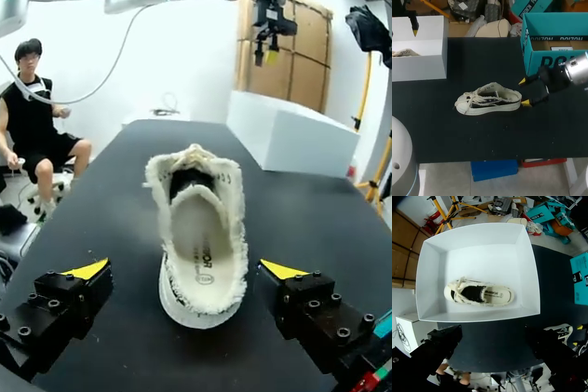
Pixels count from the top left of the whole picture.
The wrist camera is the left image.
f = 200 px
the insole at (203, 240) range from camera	20.8 centimetres
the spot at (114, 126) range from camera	149.7 centimetres
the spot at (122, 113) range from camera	143.9 centimetres
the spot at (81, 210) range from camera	25.8 centimetres
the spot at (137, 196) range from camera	30.2 centimetres
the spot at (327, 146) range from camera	39.5 centimetres
